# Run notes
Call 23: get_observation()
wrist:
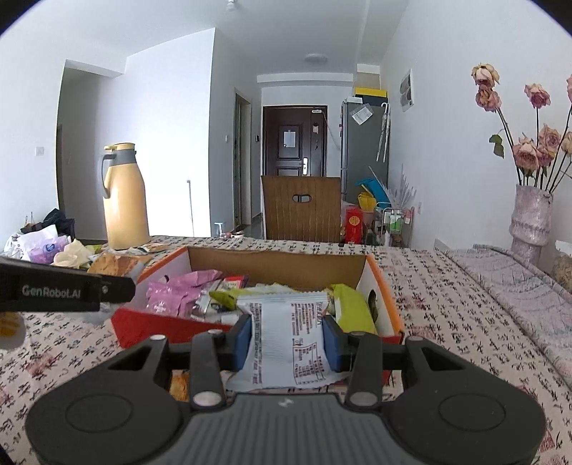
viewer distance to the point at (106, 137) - 267 cm
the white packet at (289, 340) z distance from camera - 13 cm
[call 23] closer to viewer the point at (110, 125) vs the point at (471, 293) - the point at (471, 293)
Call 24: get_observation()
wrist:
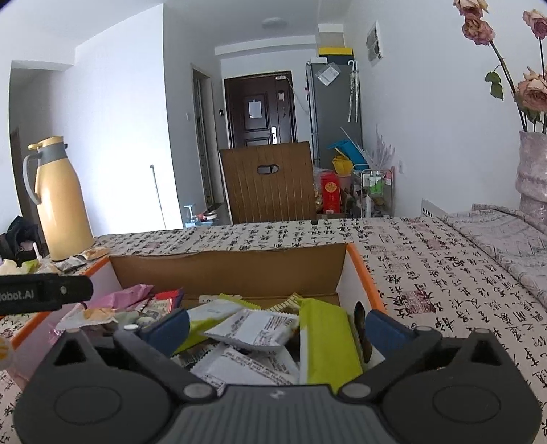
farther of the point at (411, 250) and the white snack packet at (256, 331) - the point at (411, 250)
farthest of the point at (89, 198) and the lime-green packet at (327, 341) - the point at (89, 198)
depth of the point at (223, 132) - 423 cm
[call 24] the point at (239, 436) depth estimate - 4 cm
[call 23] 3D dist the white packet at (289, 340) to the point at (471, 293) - 47 cm
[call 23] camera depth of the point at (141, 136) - 262 cm
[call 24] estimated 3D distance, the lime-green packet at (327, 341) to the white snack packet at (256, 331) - 5 cm
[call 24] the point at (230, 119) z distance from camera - 450 cm
